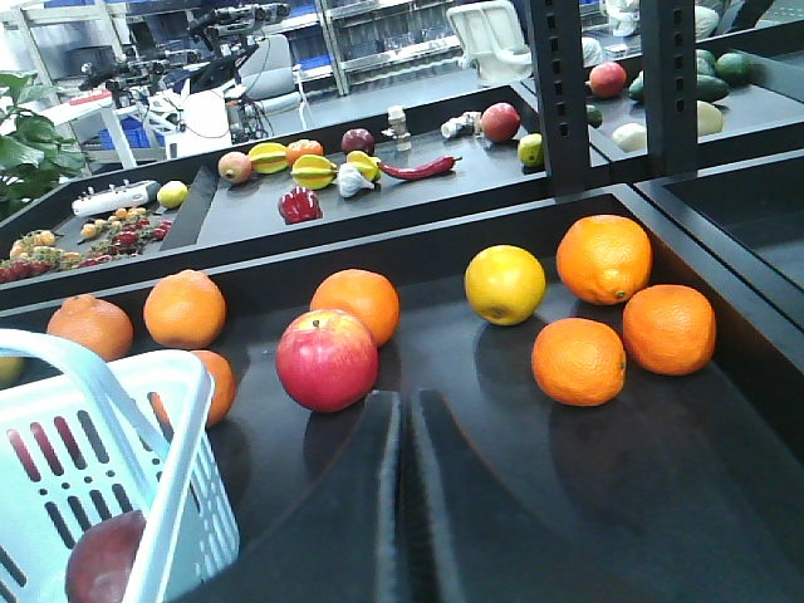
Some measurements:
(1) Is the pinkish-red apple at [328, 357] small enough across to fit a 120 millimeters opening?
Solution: Yes.
